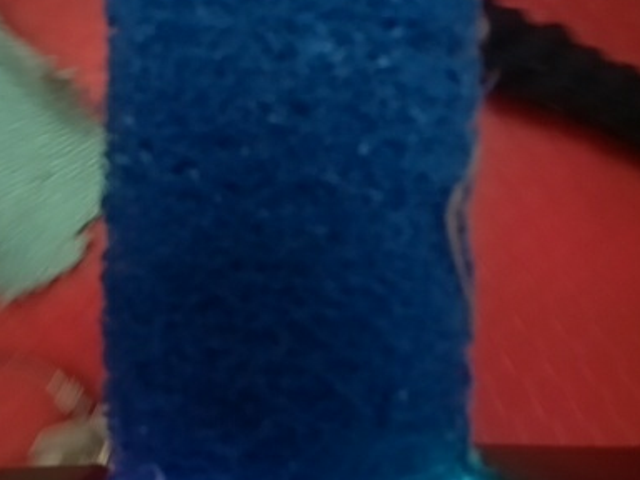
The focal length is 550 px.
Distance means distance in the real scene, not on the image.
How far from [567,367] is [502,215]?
5.0cm

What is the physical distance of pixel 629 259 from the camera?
165 mm

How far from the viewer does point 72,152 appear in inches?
5.49

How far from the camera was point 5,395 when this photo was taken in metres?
0.146

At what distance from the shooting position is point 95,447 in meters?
0.145

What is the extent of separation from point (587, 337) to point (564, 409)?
23 millimetres

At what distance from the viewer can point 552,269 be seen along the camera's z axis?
0.535ft

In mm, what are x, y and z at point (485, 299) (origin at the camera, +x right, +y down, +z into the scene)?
(48, 17, 161)

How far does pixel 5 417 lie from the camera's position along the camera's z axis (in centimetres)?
14.6

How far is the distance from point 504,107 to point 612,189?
4.0 cm

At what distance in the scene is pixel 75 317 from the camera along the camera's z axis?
5.78 inches

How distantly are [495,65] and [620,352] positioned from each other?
0.301 feet

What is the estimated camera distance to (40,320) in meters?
0.146

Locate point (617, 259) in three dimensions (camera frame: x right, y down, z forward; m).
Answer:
(0.086, 0.005, 0.165)
